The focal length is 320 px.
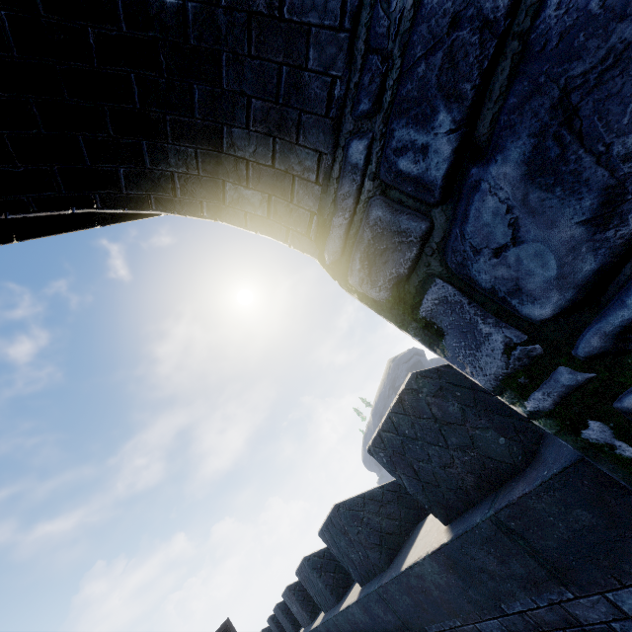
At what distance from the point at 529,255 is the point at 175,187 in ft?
6.97

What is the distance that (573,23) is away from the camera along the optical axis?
0.94 meters

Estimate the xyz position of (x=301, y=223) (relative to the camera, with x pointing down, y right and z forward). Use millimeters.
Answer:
(-598, -93, 2045)

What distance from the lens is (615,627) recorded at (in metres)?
1.86

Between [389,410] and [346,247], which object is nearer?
[346,247]

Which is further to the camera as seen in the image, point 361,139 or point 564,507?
point 564,507

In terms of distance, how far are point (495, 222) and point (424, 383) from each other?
1554mm

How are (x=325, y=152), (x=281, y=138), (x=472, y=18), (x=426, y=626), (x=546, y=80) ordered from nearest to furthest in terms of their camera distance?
(x=546, y=80), (x=472, y=18), (x=325, y=152), (x=281, y=138), (x=426, y=626)

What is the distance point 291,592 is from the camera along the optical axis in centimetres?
830

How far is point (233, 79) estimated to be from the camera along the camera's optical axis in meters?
1.75

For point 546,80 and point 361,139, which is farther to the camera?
point 361,139

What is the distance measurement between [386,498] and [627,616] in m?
3.17

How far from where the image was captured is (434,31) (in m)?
1.19

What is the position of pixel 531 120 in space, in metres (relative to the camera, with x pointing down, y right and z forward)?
(-0.67, 0.75, 1.09)

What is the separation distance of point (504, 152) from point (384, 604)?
5004mm

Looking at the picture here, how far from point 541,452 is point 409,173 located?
2023 mm

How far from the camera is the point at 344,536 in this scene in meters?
4.64

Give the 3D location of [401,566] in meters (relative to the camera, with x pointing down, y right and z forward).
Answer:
(2.76, 0.94, 3.48)

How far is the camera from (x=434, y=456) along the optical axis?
8.98ft

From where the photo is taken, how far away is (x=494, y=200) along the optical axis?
1.26 m

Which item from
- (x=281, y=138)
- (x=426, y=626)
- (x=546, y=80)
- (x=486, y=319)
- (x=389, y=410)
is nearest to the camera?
(x=546, y=80)

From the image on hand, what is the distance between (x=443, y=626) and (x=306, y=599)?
682cm

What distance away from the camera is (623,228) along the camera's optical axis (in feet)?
3.40
